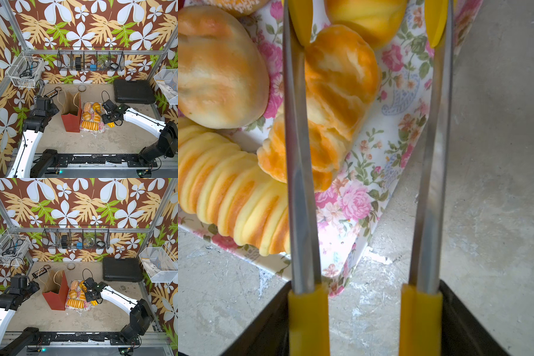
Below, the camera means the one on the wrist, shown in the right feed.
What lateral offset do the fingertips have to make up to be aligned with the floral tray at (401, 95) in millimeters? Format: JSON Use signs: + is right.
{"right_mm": 31}
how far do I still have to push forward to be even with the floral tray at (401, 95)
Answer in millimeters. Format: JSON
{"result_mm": 121}
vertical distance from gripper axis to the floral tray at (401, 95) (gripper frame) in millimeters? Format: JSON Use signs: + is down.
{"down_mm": -70}
